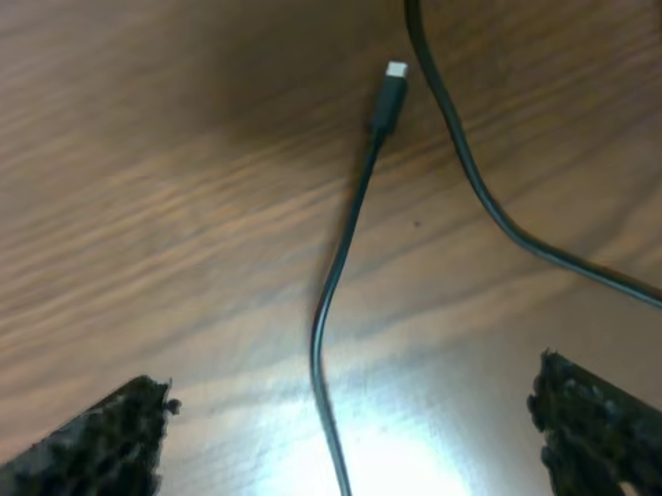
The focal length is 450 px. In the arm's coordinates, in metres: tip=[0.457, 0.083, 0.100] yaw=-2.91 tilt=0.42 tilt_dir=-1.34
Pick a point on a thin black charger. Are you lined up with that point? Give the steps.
Thin black charger: pixel (337, 281)
Where the gripper would land: (335, 318)
Error right in the picture ≈ 0.001 m
Error up in the picture ≈ 0.017 m
Picture right, in the arm's axes = (cos(yaw), sin(yaw)) = (cos(-2.91), sin(-2.91)) = (-0.973, -0.230)
Picture up, in the arm's axes = (-sin(yaw), cos(yaw)) = (0.230, -0.973)
Move = error right * picture right + error up * picture up = 0.001 * (-0.973, -0.230) + 0.017 * (0.230, -0.973) = (0.003, -0.017) m
Goal = tip + move = (0.457, 0.083) + (0.003, -0.017) = (0.460, 0.066) m
Distance to move = sqrt(0.003^2 + (-0.017)^2) = 0.017 m
Lined up (within 0.02 m)? 0.017 < 0.02, so yes
